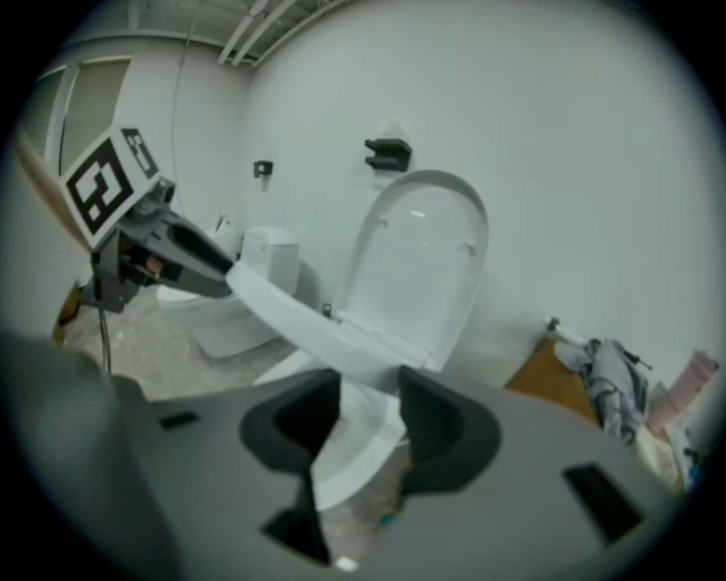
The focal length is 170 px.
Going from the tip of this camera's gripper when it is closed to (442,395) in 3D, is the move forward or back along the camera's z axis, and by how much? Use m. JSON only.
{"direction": "back", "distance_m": 0.041}

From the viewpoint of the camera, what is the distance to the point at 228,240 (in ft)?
4.325

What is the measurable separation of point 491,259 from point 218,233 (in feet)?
6.387

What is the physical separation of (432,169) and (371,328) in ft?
1.631

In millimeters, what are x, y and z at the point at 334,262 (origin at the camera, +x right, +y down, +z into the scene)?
(-188, -135, 956)

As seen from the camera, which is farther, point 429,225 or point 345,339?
point 429,225

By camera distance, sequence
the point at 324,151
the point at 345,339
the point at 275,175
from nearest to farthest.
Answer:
1. the point at 345,339
2. the point at 324,151
3. the point at 275,175

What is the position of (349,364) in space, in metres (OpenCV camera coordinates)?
(-0.012, 0.054, 0.110)

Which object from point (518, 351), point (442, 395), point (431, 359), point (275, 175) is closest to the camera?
point (442, 395)

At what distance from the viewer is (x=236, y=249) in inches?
56.65

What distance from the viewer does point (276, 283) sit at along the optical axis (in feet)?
2.747

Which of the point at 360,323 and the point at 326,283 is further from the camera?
the point at 326,283

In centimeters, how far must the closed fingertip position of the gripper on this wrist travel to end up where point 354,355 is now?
0.8

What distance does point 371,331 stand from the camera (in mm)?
531

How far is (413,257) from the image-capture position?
18.54 inches

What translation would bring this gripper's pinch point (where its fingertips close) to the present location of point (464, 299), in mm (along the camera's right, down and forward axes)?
(252, -21, 289)

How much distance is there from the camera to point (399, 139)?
53.0 cm

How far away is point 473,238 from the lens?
0.382m

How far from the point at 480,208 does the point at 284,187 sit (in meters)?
1.241

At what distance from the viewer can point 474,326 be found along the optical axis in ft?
1.982

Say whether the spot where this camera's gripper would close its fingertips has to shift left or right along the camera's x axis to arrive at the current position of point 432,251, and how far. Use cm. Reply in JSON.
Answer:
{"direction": "right", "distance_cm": 18.5}

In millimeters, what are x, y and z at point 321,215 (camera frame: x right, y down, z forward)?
(-260, -408, 917)

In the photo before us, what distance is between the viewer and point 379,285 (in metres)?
0.534

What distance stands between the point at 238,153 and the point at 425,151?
2.279 meters

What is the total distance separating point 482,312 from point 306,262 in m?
1.032

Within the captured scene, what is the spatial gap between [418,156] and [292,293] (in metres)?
0.931

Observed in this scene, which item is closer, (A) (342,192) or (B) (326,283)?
(A) (342,192)
